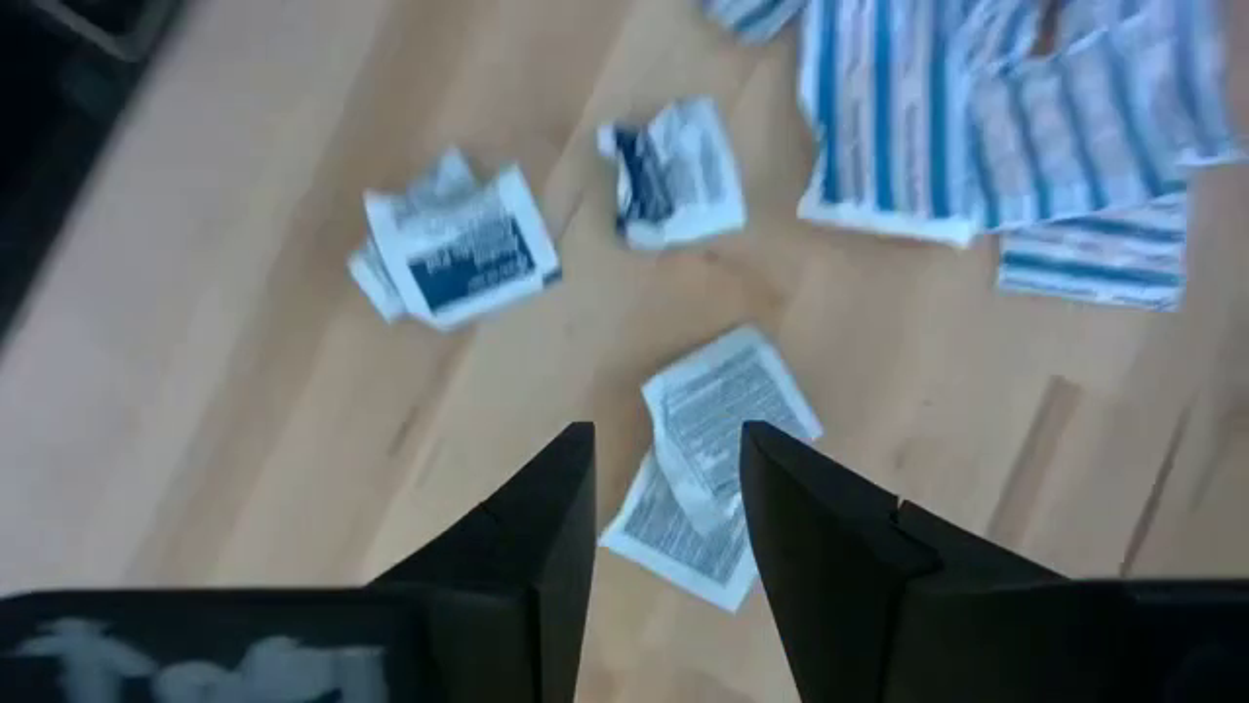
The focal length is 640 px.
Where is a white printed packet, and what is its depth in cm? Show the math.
Position in the image: (678, 186)
Endpoints: (657, 118), (688, 243)
Size in the image = √((688 − 657)² + (243 − 118)²) = 129 px
Actual size ≈ 4.2 cm
Depth = focal length × actual size / size in the image = 640 × 4.2 / 129 = 20.8 cm
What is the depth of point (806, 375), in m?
0.207
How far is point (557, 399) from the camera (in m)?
0.207
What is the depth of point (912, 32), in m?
0.207
